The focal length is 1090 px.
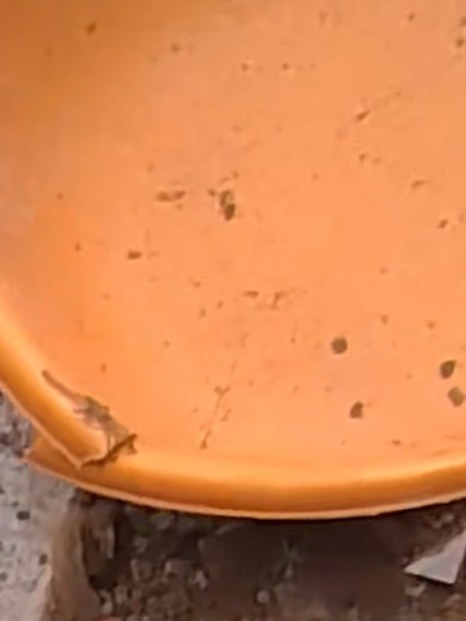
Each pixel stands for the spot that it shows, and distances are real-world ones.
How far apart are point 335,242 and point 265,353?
76 millimetres

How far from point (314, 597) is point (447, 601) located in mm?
67

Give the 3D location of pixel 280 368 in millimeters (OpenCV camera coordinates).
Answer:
(25, 30, 568)

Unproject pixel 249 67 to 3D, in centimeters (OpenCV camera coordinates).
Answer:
(1.1, -13.7, 65.2)

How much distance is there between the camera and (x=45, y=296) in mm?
585

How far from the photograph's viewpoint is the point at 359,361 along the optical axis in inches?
22.03

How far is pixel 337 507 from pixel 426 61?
34.2 centimetres

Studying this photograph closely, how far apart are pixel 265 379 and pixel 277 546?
8.6 cm

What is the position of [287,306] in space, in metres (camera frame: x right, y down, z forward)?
(0.029, -0.002, 0.586)

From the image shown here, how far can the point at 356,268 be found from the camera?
1.938 feet

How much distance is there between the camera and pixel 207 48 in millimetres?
646

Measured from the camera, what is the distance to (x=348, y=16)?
674mm

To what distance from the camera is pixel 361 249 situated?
59.7 cm

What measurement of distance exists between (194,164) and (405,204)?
119 mm

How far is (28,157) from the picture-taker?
0.597 meters

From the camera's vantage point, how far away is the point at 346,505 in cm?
40.6

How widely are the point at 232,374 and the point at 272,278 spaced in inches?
2.37

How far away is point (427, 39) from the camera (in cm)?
66.6
